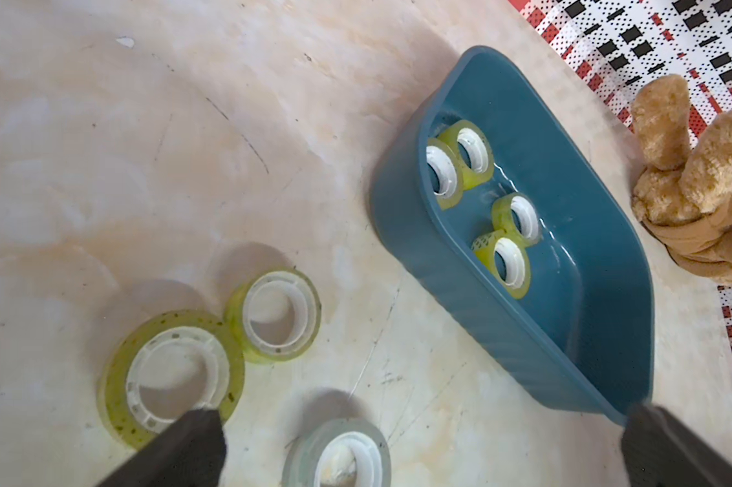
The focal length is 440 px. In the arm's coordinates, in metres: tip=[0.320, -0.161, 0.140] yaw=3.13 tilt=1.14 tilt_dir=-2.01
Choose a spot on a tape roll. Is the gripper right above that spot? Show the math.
Tape roll: at (176, 367)
Going straight down, the gripper lands at: (209, 436)
Error right in the picture ≈ -0.019 m
Error up in the picture ≈ 0.024 m
Picture right, in the arm's axes = (cos(yaw), sin(yaw)) = (cos(3.13), sin(3.13)) = (-1.000, 0.012)
Picture up, in the arm's axes = (-sin(yaw), cos(yaw)) = (-0.012, -1.000)
Move = error right · picture right + error up · picture up = -0.019 · (-1.000, 0.012) + 0.024 · (-0.012, -1.000) = (0.019, -0.024) m
New position = tip + move = (0.320, -0.161) + (0.019, -0.024) = (0.339, -0.185) m
Length of the move = √(0.019² + (-0.024)²) = 0.031 m
Lined up (within 0.02 m)? 0.031 ≥ 0.02, so no
